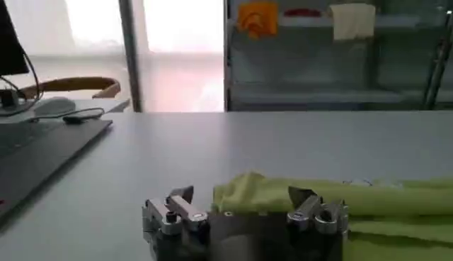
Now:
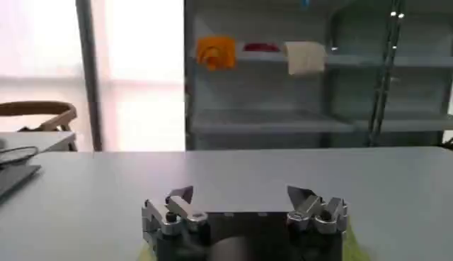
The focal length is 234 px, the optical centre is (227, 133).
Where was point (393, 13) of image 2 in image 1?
out of view
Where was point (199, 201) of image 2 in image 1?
[264, 149]
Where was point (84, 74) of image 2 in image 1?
[125, 50]
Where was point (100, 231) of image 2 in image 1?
[181, 168]
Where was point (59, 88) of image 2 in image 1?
[103, 64]
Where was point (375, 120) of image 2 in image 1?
[430, 88]
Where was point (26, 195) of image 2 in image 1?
[108, 142]
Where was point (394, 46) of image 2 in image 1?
out of view
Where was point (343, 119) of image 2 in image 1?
[390, 89]
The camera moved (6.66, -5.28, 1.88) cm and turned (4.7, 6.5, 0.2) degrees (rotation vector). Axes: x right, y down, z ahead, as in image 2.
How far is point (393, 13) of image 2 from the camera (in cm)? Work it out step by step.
Match in image 1: out of view, so can't triangulate
Depth by eye ≈ 105.7 cm
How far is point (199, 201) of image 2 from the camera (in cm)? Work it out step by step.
Match in image 1: (264, 149)
Lens distortion: small
Corrected for the turn = (264, 149) rotated by (-4.7, -6.5, -0.2) degrees = (237, 168)
Parallax in x = 237 - 199 = 38 px
Pixels from centre = 237 - 227 = 10 px
Depth = (focal length × move right - pixels from centre × move ahead) / parallax = (234 × 6.66 - 10 × 1.88) / 38 = (1558.44 - 18.8) / 38 = 1539.64 / 38 = 40.5 cm
